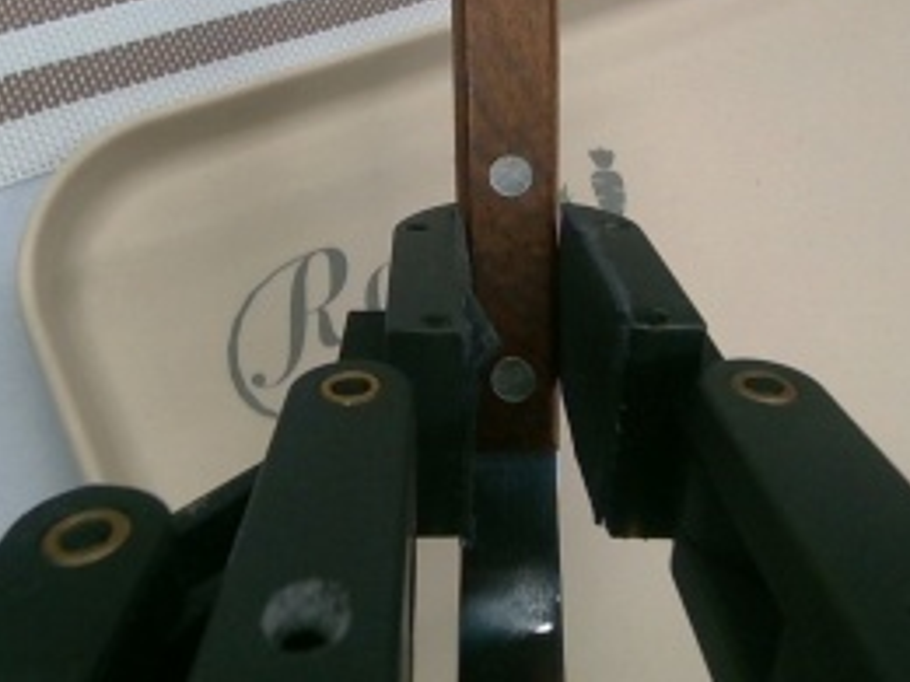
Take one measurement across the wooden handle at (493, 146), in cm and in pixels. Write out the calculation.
Actual span: about 1.2 cm
Edge pixels: (456, 146), (554, 146)
Span in pixels = 554 - 456 = 98 px
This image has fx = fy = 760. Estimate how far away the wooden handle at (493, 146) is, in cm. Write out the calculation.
Distance = focal length * actual span / span in pixels = 760 * 1.2 / 98 = 9.3 cm
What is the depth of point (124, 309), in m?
0.15
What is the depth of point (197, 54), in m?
0.18
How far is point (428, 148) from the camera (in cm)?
17.6
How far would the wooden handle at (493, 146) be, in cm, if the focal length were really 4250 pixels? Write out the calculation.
Distance = focal length * actual span / span in pixels = 4250 * 1.2 / 98 = 52.0 cm
